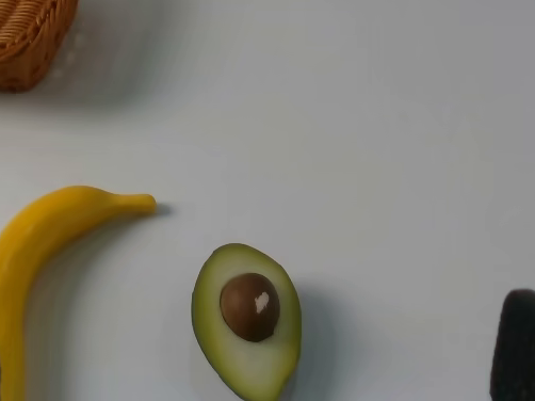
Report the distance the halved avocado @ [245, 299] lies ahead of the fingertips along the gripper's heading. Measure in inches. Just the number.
8
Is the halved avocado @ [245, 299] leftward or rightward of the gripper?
right
